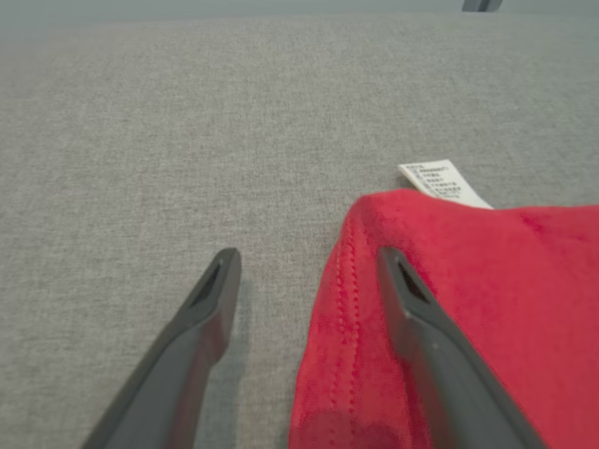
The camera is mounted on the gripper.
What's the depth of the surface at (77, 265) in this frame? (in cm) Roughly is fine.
13 cm.
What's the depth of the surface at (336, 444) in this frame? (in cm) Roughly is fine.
9 cm.
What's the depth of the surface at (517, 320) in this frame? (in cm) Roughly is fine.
10 cm.
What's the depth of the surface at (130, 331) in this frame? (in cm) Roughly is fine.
11 cm.
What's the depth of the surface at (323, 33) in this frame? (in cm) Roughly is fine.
23 cm.
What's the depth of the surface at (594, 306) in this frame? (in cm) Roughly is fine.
10 cm.
